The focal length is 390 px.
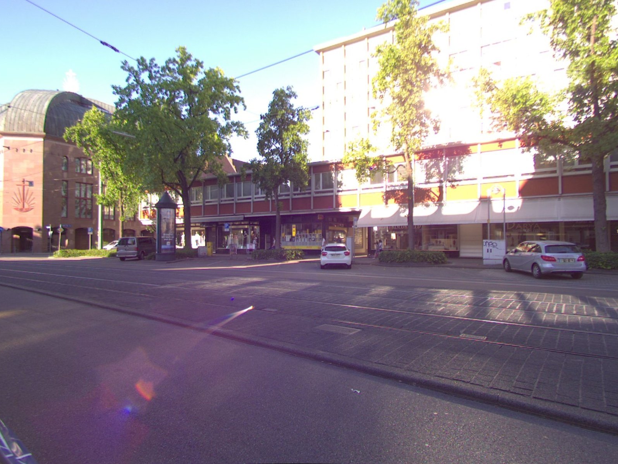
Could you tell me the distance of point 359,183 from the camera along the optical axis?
27.7 m

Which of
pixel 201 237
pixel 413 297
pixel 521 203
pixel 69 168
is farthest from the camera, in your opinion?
pixel 69 168

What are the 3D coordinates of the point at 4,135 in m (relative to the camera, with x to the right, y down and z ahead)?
(-41.93, -12.82, 51.74)

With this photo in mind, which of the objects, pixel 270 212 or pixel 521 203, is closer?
pixel 521 203

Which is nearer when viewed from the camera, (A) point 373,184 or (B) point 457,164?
(B) point 457,164

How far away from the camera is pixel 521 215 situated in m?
24.1

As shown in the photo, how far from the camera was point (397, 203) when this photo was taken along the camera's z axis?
96.4 ft

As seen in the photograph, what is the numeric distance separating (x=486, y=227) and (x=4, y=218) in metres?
59.5

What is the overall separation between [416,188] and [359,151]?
6.95 metres

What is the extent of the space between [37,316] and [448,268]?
19.6m

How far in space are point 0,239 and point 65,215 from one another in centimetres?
835

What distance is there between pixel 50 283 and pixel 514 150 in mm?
26164

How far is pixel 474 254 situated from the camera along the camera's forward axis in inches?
1113

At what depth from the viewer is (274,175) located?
27543 mm

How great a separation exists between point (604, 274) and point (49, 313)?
20739 mm

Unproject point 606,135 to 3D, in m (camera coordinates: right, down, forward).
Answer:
(12.99, -4.08, 17.20)

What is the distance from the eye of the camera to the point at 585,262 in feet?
52.5

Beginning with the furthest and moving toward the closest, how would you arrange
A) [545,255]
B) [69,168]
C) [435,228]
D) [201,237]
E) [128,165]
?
[69,168]
[201,237]
[128,165]
[435,228]
[545,255]

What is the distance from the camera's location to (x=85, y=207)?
58418 mm

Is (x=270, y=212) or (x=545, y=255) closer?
(x=545, y=255)

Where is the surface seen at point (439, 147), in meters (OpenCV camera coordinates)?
(9.16, -5.79, 27.31)

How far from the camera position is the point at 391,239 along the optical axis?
114 ft

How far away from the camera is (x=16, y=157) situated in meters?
52.4
